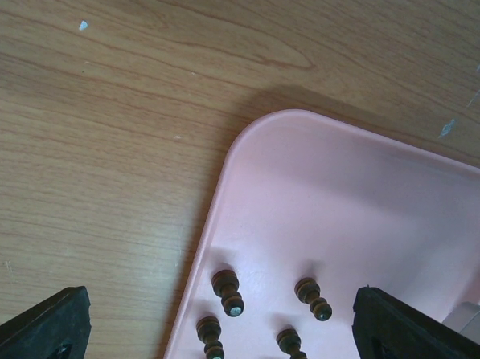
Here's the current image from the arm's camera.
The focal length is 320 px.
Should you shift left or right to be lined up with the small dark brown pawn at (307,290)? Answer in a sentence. To bring the tool in line with the small dark brown pawn at (307,290), nudge it right.
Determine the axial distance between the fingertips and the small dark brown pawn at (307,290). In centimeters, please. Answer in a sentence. Ignoring sideways offset, the small dark brown pawn at (307,290) is ahead of the fingertips along the gripper's pointing direction by 8.1 centimeters.
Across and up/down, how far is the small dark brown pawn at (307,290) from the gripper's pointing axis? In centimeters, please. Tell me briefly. Shift 5.4 centimeters to the right and 6.6 centimeters down.
